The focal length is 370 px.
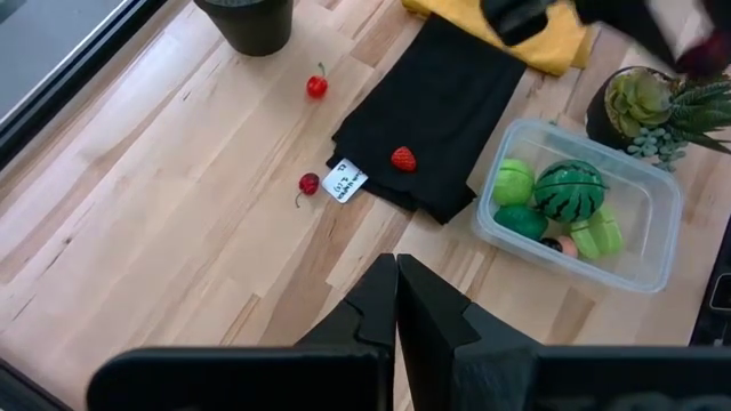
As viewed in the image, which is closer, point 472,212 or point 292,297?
point 292,297

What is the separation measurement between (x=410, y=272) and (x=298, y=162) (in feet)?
1.133

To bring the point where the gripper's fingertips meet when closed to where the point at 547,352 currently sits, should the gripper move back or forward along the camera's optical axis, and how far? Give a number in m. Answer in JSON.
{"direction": "back", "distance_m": 0.074}

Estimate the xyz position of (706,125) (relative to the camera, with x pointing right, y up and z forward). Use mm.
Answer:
(322, 80, 349)

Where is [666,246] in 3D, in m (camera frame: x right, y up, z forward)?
(0.267, -0.033, 0.327)

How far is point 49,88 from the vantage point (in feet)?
1.336

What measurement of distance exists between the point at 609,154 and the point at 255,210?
0.358 metres

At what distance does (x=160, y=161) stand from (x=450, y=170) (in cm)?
32.2

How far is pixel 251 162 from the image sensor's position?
415 millimetres

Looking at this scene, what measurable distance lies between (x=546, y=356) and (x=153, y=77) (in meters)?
0.515

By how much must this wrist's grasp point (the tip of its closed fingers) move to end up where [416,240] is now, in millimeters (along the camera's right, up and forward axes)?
(42, -15, 292)

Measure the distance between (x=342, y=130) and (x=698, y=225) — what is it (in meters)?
0.426

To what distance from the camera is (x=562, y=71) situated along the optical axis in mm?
458

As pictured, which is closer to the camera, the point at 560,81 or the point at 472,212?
the point at 472,212

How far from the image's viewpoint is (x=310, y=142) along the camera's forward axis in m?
0.426

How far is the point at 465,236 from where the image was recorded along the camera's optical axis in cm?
40.5

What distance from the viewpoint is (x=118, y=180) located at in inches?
15.79

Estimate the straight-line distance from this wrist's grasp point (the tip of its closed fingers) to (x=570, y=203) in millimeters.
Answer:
292

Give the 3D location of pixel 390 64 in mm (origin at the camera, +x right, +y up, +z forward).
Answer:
(27, 180, 459)

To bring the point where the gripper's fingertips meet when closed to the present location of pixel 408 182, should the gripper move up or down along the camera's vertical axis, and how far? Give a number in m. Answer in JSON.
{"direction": "up", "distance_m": 0.048}

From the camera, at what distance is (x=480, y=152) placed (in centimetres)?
41.6

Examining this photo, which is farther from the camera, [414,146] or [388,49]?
[388,49]

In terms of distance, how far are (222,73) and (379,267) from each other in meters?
0.431

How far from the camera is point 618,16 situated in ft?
0.728

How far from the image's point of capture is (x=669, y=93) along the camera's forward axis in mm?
374
